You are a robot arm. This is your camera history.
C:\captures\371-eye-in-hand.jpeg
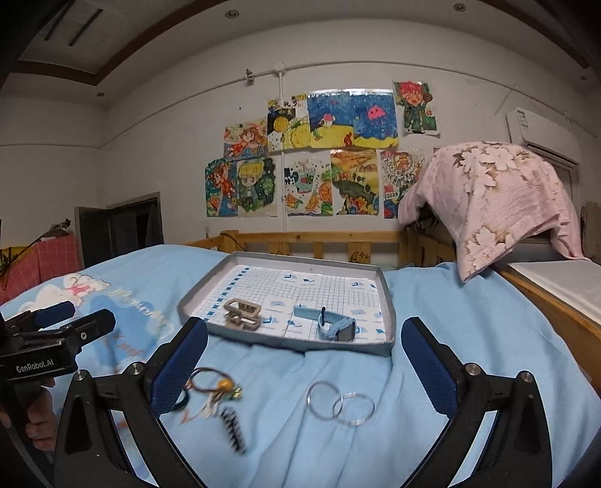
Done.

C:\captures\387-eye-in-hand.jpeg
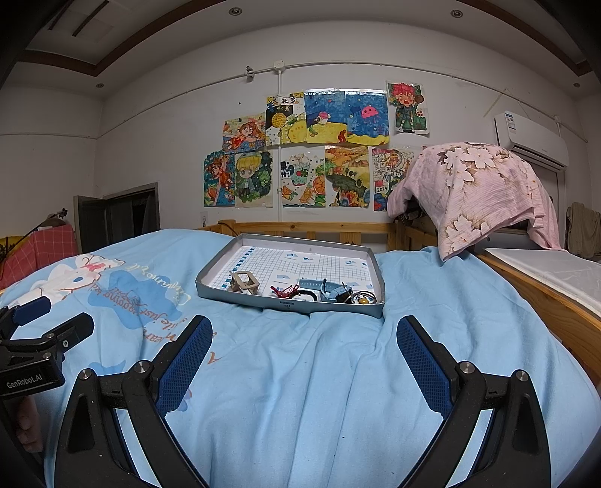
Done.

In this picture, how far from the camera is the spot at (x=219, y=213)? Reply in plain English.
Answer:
I'd say 1.45 m.
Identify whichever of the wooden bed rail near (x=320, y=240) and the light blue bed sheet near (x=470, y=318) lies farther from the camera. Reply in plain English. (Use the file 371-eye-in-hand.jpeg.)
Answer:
The wooden bed rail is farther.
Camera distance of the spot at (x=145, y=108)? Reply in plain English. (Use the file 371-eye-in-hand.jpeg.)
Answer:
1.40 m, roughly.
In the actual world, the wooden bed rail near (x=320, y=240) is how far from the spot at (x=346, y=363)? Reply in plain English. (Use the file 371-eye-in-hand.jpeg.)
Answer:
1.00 m or so.
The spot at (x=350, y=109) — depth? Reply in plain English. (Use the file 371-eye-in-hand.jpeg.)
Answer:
The camera is 1.10 m from the spot at (x=350, y=109).
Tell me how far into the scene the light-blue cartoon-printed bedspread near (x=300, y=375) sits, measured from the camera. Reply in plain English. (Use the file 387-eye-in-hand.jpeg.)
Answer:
The depth is 0.23 m.
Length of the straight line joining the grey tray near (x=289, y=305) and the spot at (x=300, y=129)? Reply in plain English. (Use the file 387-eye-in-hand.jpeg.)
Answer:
About 1.20 m, straight-line.
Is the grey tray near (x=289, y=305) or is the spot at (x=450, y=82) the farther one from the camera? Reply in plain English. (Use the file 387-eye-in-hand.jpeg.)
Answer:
The spot at (x=450, y=82) is the farther one.
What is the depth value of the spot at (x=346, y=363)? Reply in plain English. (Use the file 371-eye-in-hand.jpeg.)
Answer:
Its depth is about 0.26 m.
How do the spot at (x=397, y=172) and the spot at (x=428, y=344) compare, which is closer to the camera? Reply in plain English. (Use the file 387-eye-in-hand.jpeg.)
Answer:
It looks like the spot at (x=428, y=344) is nearer.
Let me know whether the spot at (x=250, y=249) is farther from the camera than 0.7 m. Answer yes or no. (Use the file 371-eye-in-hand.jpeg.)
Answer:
Yes
